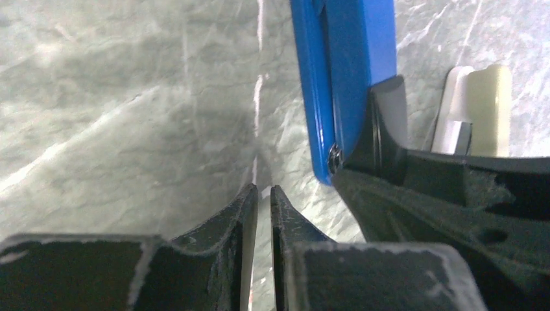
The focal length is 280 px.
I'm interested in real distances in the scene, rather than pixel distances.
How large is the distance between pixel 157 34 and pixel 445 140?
0.768 feet

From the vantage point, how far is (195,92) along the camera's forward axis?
123 mm

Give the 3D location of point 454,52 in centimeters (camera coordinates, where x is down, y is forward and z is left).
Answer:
(-8.7, 23.1, -15.1)

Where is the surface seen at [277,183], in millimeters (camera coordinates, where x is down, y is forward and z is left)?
(15, 162, -2)

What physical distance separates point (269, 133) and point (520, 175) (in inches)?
4.41

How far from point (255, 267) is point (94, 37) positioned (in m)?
0.14

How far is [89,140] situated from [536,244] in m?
0.15

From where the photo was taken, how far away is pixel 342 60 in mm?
129

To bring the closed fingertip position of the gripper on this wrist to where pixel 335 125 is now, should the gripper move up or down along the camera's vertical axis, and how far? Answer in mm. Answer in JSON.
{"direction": "up", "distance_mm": 35}

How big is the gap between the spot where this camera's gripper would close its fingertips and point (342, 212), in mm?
80

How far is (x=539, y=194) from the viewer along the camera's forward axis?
0.11 m

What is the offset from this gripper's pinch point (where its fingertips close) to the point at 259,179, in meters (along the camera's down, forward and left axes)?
(-0.005, 0.005, 0.002)

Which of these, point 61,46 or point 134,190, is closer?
point 61,46

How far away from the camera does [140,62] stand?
0.11 metres

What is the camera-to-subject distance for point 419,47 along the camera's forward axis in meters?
0.20

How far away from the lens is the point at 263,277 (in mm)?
176

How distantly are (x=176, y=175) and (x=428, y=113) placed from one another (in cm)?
20.6

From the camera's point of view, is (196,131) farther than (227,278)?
Yes

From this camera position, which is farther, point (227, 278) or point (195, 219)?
point (195, 219)

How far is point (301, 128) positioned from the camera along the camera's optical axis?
0.530 feet

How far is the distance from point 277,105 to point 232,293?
0.325 ft

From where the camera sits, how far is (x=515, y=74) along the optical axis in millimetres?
311

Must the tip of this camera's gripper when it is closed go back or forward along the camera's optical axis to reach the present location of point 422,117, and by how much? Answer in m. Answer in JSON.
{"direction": "forward", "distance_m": 0.079}

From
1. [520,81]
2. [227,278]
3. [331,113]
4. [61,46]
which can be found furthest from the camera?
[520,81]

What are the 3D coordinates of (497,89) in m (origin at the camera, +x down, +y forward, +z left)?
(-0.050, 0.204, -0.164)

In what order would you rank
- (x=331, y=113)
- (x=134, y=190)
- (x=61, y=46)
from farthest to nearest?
(x=331, y=113) > (x=134, y=190) > (x=61, y=46)

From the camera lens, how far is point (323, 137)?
15.7cm
